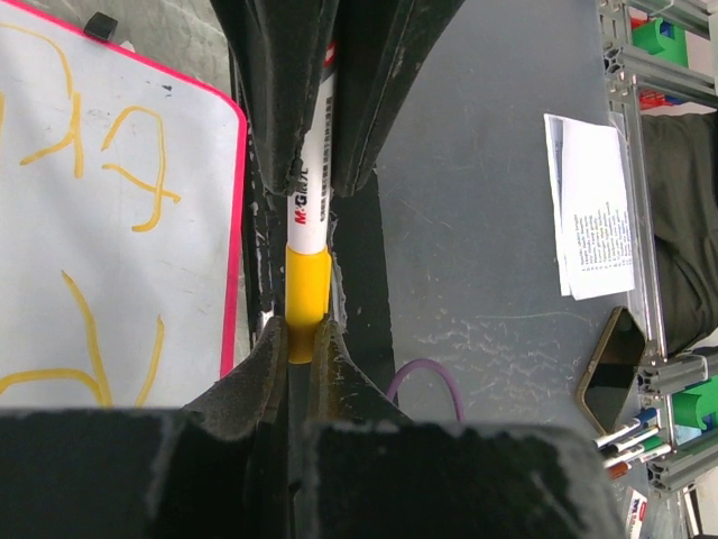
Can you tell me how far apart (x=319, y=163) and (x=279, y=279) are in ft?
0.899

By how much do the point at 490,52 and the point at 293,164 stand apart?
50.6 centimetres

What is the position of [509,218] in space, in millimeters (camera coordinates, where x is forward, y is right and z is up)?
(522, 158, 54)

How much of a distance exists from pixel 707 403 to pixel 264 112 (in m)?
0.855

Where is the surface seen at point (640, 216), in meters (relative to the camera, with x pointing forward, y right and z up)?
(0.670, 0.376, 0.072)

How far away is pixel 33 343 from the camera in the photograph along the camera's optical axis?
172 mm

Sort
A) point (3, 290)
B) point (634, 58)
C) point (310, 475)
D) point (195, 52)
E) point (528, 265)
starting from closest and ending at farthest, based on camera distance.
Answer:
point (310, 475) < point (3, 290) < point (195, 52) < point (528, 265) < point (634, 58)

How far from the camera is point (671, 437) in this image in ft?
2.154

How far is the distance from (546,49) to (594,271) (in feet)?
0.884

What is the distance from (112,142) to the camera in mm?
246

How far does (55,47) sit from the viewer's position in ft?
0.850

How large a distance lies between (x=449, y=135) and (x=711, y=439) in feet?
1.953

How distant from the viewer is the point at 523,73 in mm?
558

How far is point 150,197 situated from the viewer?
240 mm

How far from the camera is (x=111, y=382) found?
0.181 m

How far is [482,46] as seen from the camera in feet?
1.714

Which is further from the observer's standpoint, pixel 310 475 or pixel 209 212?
pixel 209 212

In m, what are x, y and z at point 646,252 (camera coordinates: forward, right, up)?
(0.669, 0.384, 0.023)

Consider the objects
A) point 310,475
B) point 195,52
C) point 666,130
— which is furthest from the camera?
point 666,130

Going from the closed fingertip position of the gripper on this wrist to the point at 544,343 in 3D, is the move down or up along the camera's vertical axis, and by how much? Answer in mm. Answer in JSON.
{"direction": "down", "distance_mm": 61}

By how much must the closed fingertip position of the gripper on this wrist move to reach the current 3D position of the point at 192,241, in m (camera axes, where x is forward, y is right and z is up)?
(0.091, -0.069, 0.032)

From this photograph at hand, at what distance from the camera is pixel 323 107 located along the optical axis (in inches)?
3.78

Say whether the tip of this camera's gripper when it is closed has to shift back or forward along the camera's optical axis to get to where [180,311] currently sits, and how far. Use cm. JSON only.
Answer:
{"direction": "forward", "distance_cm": 6.6}

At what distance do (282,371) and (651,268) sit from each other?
2.308ft

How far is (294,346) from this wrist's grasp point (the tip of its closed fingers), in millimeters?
32

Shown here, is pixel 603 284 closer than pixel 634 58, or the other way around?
pixel 603 284

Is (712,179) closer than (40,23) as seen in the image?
No
